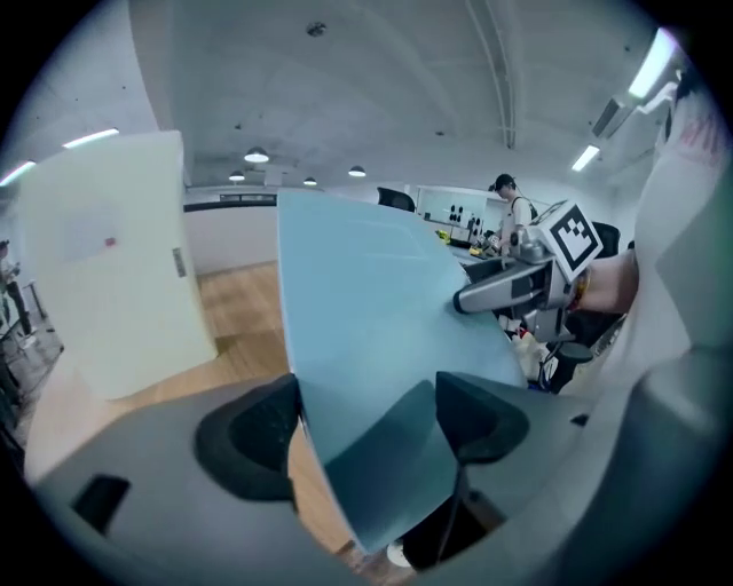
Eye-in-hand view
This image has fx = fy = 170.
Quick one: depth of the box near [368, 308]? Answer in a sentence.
It's 10.6 centimetres away.

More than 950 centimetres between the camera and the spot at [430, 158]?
No

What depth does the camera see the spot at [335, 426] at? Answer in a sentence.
The depth is 6.7 centimetres.

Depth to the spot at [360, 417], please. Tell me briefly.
Around 7.3 centimetres.

